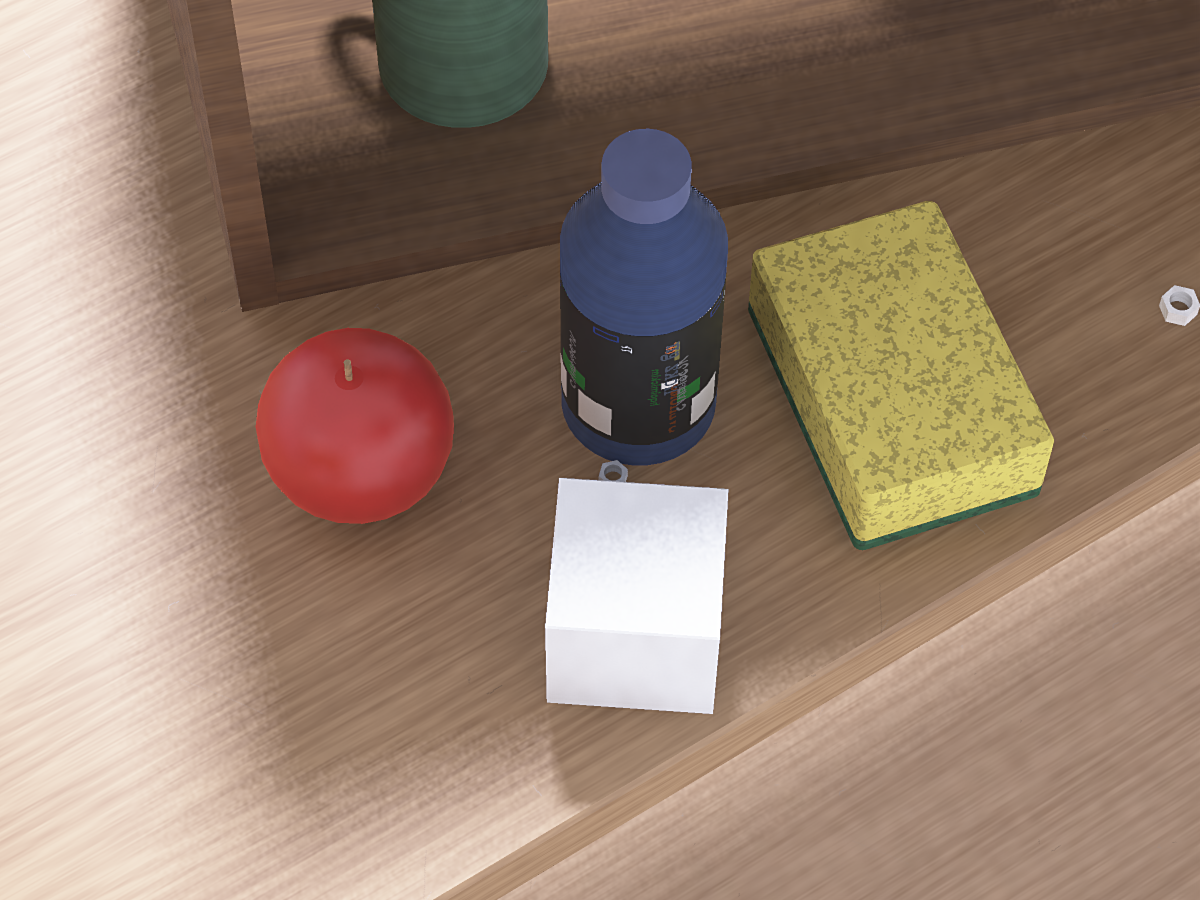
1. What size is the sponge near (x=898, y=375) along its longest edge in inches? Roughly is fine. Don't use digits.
five inches
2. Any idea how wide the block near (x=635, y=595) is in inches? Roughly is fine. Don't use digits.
two inches
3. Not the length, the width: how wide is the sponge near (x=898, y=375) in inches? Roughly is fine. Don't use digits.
three inches
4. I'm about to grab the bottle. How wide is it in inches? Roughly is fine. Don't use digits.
two inches
